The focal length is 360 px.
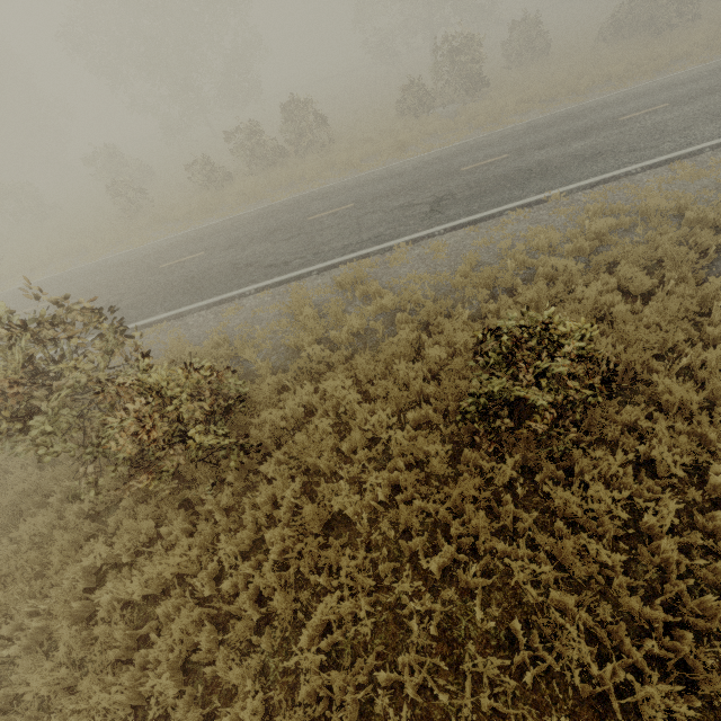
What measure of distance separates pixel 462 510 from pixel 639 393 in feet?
11.3

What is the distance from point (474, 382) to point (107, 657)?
571cm

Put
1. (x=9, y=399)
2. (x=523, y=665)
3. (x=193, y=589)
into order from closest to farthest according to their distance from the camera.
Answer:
(x=523, y=665), (x=193, y=589), (x=9, y=399)

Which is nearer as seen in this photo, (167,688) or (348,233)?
(167,688)

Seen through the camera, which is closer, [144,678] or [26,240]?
[144,678]

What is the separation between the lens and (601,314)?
652cm

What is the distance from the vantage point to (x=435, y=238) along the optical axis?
34.2 feet

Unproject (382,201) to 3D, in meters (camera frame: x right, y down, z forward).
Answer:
(0.78, -5.67, 12.82)

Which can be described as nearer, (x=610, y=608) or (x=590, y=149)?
(x=610, y=608)

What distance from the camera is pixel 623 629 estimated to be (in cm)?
354

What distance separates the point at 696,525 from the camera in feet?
14.1

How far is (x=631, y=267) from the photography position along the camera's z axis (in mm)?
7406

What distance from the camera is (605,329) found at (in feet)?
21.6

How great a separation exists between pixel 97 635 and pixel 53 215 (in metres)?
30.8

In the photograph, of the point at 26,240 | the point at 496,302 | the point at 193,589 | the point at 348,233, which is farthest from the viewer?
the point at 26,240

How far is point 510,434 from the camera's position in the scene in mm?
5312

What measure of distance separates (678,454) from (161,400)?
7.18 metres

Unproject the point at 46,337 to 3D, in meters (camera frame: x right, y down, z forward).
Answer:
(-4.81, -0.35, 5.53)

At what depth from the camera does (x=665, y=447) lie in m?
4.57

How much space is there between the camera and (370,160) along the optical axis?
17828mm

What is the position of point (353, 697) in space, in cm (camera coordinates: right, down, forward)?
(-8, 354, 378)

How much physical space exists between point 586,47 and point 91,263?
107 feet
